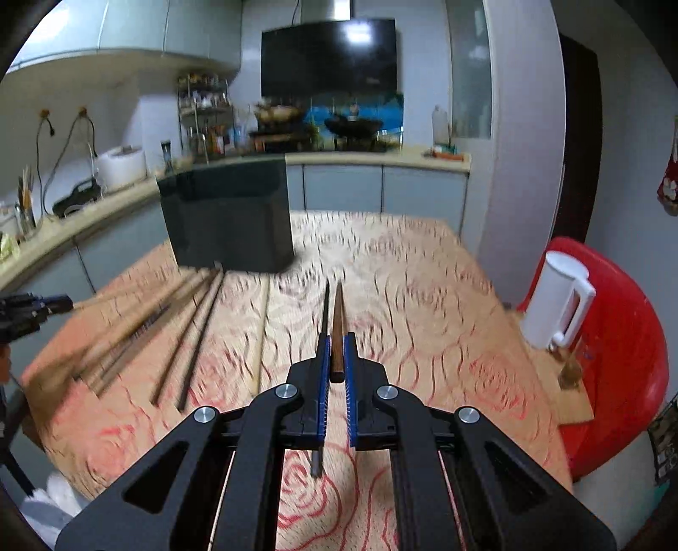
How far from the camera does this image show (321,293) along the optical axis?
337mm

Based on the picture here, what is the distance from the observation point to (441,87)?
1.200 m

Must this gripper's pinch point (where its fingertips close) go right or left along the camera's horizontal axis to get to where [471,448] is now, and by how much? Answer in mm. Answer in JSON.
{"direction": "right", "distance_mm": 31}

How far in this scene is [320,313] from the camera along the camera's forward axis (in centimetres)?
30.2

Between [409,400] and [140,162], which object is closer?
[409,400]

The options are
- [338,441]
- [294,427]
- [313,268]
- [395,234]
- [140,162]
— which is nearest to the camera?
[294,427]

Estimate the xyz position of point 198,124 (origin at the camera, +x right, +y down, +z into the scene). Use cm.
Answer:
(-84.3, -93.7, 123.0)

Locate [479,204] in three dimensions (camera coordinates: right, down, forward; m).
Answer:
(0.553, -0.284, 0.876)

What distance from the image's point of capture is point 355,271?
15.03 inches

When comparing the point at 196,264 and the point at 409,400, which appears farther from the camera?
the point at 196,264

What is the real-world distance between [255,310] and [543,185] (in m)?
1.006

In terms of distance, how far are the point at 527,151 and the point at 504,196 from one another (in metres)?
0.200

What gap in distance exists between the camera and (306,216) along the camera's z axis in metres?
0.608

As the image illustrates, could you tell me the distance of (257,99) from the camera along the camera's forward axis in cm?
145.6

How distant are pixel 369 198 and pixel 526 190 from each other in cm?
68.5

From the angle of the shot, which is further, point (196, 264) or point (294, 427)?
point (196, 264)

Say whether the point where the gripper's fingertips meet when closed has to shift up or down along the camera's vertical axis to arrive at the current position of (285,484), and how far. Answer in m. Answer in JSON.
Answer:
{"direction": "down", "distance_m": 0.105}

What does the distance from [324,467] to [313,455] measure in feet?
0.040

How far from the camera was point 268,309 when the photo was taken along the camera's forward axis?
12.16 inches

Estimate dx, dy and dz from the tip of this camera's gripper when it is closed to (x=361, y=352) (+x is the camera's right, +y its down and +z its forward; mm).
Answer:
(24, 36, 119)

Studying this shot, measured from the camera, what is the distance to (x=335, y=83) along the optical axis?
1.239m

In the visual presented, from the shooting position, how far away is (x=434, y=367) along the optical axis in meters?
0.225

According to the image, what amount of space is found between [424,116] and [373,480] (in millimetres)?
1742

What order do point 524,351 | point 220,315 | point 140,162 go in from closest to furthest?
point 524,351
point 220,315
point 140,162

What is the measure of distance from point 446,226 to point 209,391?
549mm

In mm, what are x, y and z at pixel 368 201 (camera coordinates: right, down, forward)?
(147, -353, 1158)

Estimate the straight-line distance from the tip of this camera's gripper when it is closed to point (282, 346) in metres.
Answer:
0.143
